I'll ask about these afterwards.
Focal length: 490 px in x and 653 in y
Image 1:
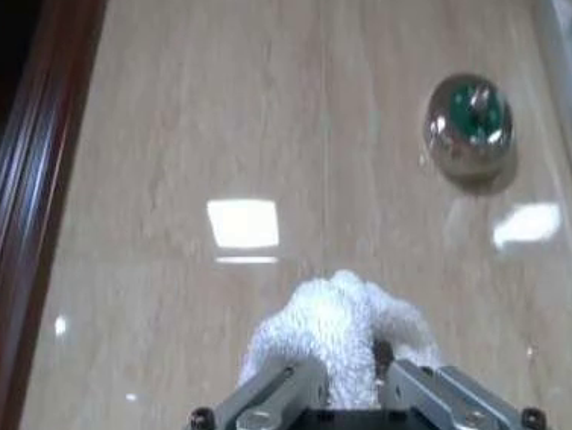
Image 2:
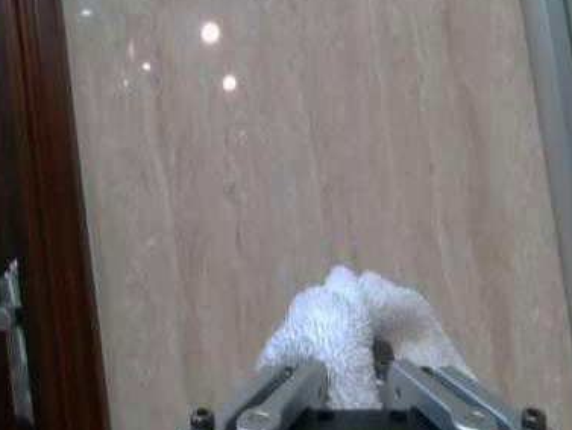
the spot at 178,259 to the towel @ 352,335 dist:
14 in
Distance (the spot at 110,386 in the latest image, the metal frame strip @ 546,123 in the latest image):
20 in
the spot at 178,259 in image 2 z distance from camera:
21 in
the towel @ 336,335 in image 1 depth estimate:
7 in
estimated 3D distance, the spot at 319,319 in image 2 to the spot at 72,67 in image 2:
17 in
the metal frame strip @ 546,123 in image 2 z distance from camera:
20 in
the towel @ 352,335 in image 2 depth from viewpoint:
7 in
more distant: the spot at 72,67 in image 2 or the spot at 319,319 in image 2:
the spot at 72,67 in image 2
